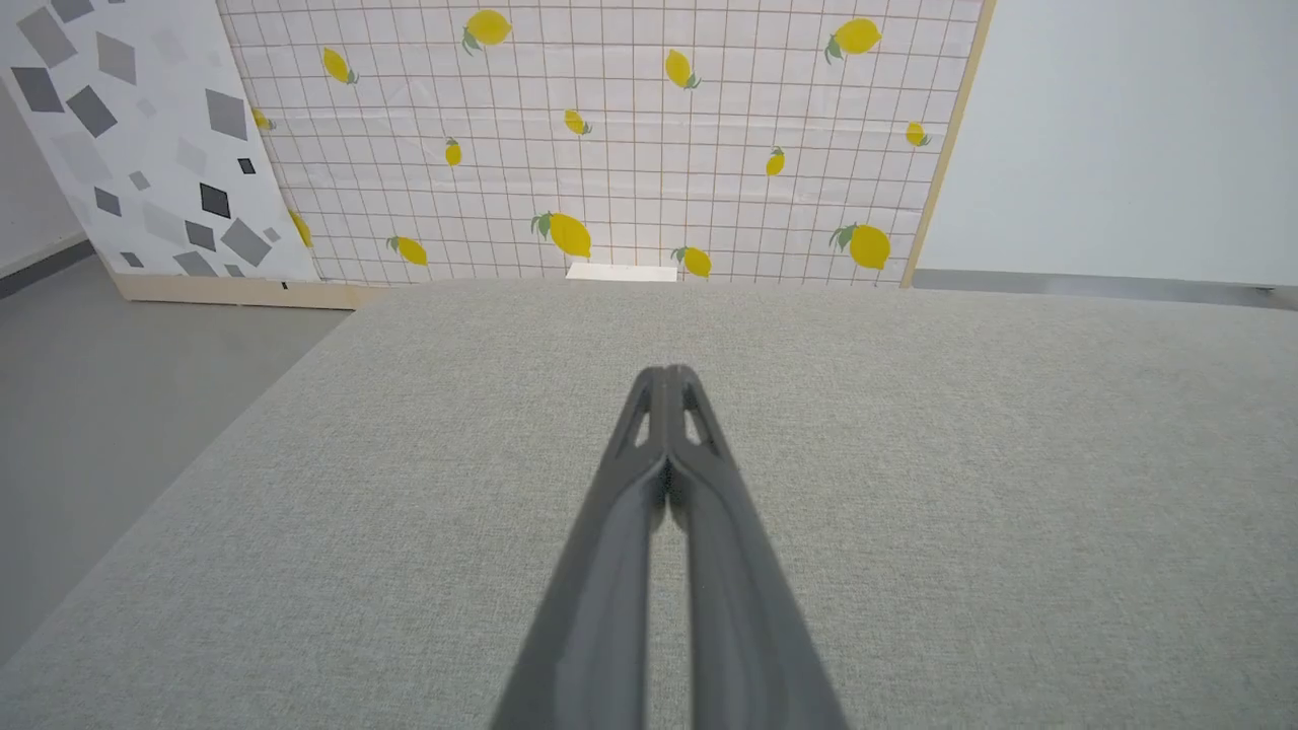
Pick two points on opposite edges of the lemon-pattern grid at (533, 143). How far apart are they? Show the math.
Real size ≈ 126.9 cm
Opposite edges: (267, 143), (947, 143)
Size in pixels = 947 − 267 = 680 px
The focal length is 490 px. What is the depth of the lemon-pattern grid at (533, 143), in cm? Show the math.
Depth = focal length × real size / size in pixels = 490 × 126.9 / 680 = 91.4 cm
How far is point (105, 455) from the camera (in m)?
0.828
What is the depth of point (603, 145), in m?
0.898
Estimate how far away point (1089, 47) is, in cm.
90.6
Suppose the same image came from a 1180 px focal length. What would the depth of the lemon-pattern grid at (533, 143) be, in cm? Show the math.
Depth = focal length × real size / size in pixels = 1180 × 126.9 / 680 = 220.2 cm
